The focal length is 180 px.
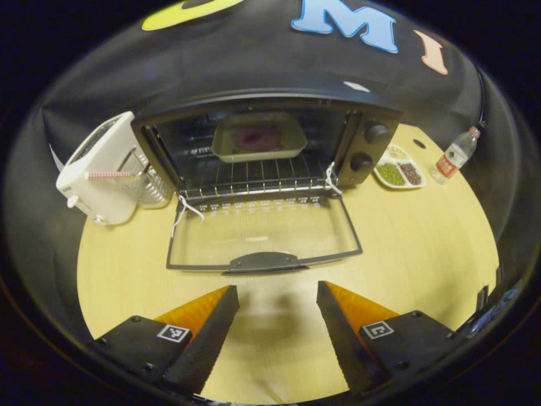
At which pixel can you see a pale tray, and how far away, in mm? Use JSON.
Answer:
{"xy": [258, 138], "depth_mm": 311}

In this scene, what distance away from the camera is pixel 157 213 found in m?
0.305

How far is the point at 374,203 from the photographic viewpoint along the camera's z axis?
30.8 cm

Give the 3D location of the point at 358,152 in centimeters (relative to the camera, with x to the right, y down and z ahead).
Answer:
(13.0, -8.5, 23.4)

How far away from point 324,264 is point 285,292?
0.074 m

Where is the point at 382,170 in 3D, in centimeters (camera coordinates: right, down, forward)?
(25.0, -8.5, 34.2)

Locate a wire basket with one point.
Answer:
(146, 180)

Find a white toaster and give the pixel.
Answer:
[101,169]

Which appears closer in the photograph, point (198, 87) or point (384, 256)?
point (198, 87)

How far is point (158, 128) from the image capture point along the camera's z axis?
0.173 m

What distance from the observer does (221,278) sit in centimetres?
23.5

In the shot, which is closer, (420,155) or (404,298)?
(404,298)

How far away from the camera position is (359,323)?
0.070 metres

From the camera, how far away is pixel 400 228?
0.890 ft

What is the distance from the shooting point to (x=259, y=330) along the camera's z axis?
0.187 m

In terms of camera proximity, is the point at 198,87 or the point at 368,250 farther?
the point at 368,250

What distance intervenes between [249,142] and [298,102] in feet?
0.515

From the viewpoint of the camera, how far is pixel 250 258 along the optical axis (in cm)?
22.2

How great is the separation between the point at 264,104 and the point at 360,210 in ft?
0.840

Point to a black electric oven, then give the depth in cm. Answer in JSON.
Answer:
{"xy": [363, 146], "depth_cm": 22.3}

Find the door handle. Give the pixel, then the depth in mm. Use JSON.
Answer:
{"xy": [264, 262], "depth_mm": 215}

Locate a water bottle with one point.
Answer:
(454, 155)

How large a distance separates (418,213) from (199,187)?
426 millimetres
